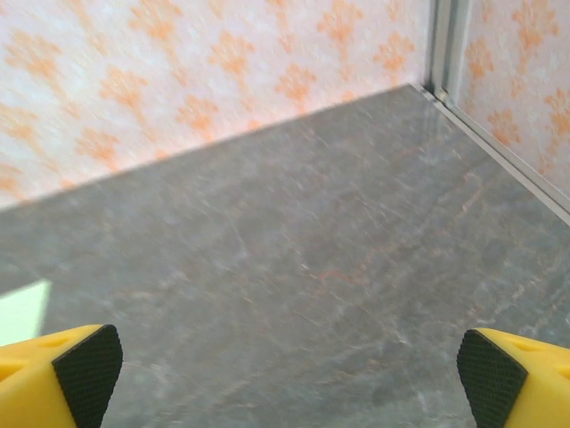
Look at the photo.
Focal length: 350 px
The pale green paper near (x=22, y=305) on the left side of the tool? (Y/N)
Y
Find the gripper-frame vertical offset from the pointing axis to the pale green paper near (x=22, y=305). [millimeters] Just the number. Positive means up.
-166
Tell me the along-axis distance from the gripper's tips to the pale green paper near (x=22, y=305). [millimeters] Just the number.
204
